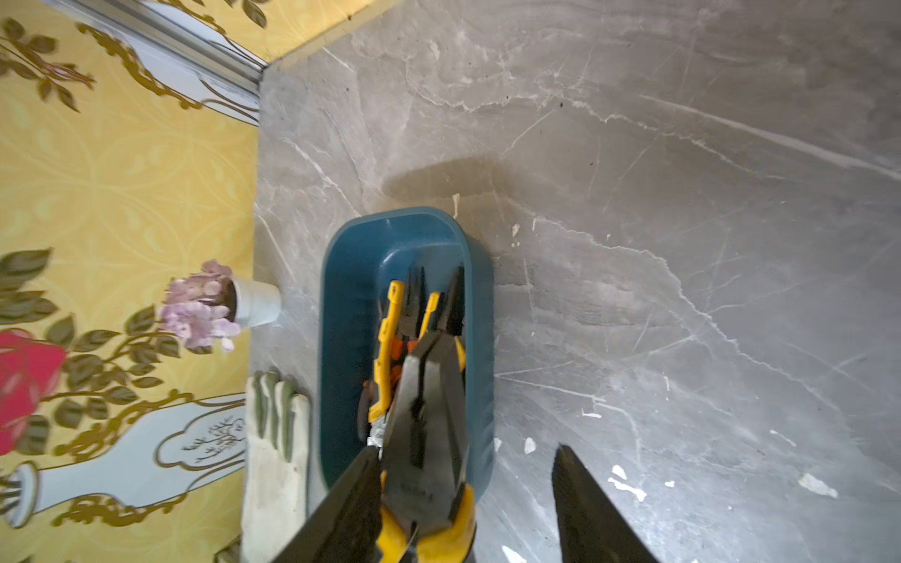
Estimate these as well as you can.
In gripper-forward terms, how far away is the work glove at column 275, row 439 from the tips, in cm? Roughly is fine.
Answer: 22 centimetres ahead.
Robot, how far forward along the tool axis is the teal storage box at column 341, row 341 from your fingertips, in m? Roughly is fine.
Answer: About 0.19 metres, forward only.
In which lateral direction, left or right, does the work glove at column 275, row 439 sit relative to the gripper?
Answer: Looks like left.
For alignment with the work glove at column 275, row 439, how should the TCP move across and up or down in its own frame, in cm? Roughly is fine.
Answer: In the end effector's frame, pointing the fingers straight at the work glove at column 275, row 439 calls for a shift of 25 centimetres left and 27 centimetres down.
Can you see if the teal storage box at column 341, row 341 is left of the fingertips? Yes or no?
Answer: yes
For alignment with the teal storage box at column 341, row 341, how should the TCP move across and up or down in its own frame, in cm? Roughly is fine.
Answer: The gripper should go 12 centimetres left and 10 centimetres down.
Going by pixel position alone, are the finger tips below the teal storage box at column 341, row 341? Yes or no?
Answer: Yes.
